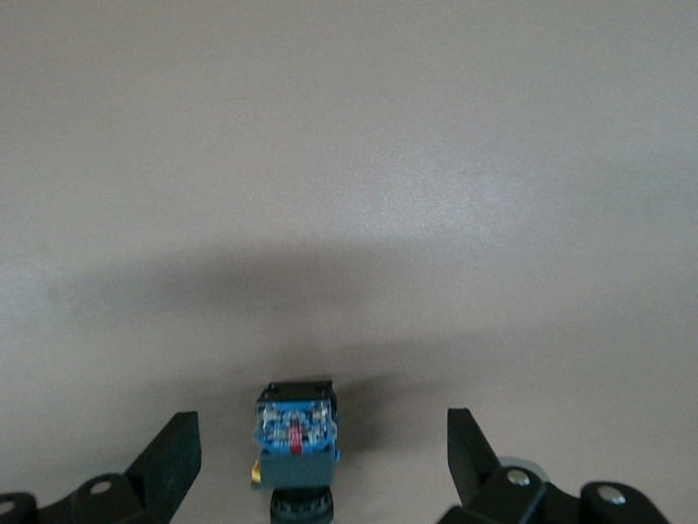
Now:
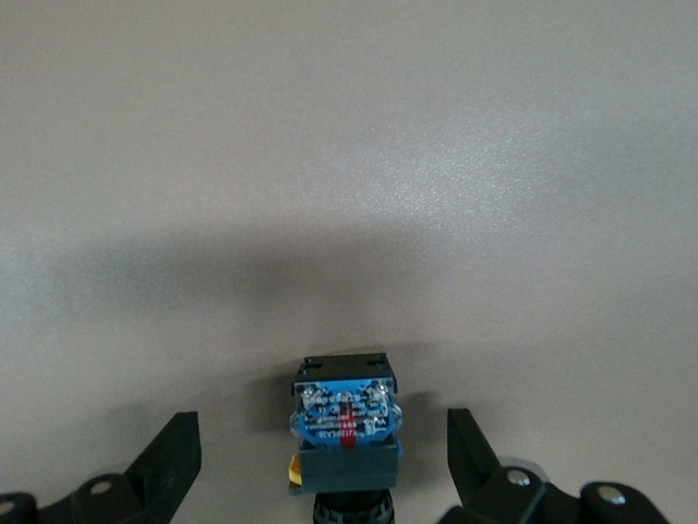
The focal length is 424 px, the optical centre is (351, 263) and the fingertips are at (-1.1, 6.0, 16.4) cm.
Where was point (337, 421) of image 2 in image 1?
[288, 433]
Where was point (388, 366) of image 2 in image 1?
[331, 391]
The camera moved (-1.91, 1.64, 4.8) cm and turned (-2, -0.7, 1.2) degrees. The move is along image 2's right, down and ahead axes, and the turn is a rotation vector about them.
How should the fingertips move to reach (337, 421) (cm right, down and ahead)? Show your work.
In image 1: (288, 433)
Lens distortion: small
Without the rotation = (288, 433) rotated by (2, 0.7, -1.2) degrees = (297, 417)
Shift in x = 297 - 337 = -40 px
Pixels from centre = 297 - 351 = -54 px
Depth = (focal length × move right - pixels from centre × move ahead) / shift = (424 × (-1.91) - (-54) × 4.8) / (-40) = (-809.84 - (-259.2)) / (-40) = -550.64 / (-40) = 13.8 cm
Right of the camera = (x - centre x) × depth / focal length = (337 - 351) × 13.8 / 424 = -0.5 cm
Down from the camera = (y - centre y) × depth / focal length = (421 - 263) × 13.8 / 424 = 5.1 cm
Offset = (right, down, depth) - fingertips = (-0.5, 5.1, 13.8) - (-1.1, 6.0, 16.4) = (0.6, -0.9, -2.6) cm
Between the fingers? maybe
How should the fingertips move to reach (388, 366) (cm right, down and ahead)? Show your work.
In image 1: (331, 391)
Lens distortion: small
Without the rotation = (331, 391) rotated by (2, 0.7, -1.2) degrees = (339, 375)
Shift in x = 339 - 388 = -49 px
Pixels from centre = 339 - 351 = -12 px
Depth = (focal length × move right - pixels from centre × move ahead) / shift = (424 × (-1.91) - (-12) × 4.8) / (-49) = (-809.84 - (-57.6)) / (-49) = -752.24 / (-49) = 15.4 cm
Right of the camera = (x - centre x) × depth / focal length = (388 - 351) × 15.4 / 424 = 1.3 cm
Down from the camera = (y - centre y) × depth / focal length = (366 - 263) × 15.4 / 424 = 3.7 cm
Offset = (right, down, depth) - fingertips = (1.3, 3.7, 15.4) - (-1.1, 6.0, 16.4) = (2.4, -2.3, -1.0) cm
Between the fingers? no
